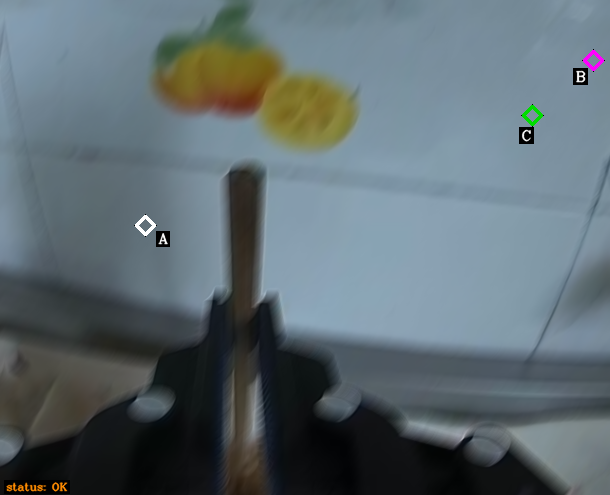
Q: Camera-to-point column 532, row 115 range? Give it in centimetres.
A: approx. 20.1 centimetres
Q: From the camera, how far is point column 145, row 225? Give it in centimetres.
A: approx. 27.2 centimetres
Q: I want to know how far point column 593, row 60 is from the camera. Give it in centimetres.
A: approx. 18.1 centimetres
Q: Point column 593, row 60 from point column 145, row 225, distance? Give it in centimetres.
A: approx. 25.3 centimetres
